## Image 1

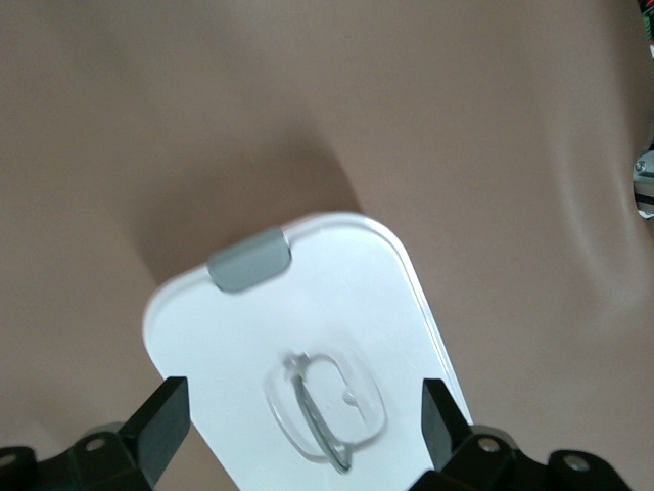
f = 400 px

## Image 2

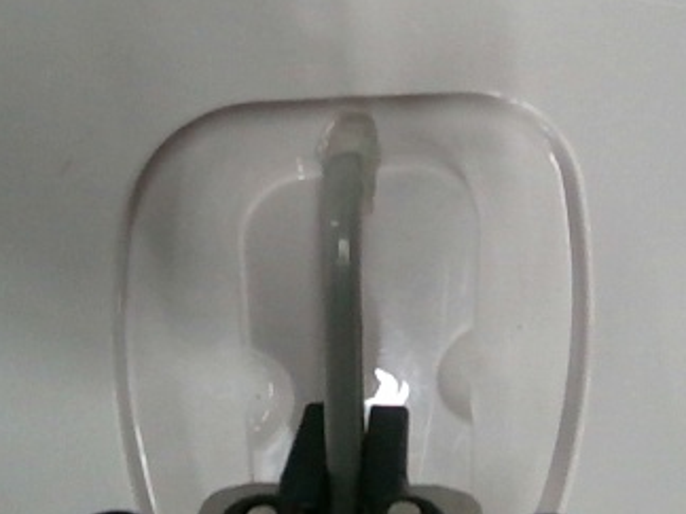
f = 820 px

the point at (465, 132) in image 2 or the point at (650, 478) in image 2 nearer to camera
point at (465, 132) in image 2
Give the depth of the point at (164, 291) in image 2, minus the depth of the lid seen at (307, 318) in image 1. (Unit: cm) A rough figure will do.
-16
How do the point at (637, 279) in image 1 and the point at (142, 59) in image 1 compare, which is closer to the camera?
point at (142, 59) in image 1
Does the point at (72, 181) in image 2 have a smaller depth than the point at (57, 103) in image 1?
Yes
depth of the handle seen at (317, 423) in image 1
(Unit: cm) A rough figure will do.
36
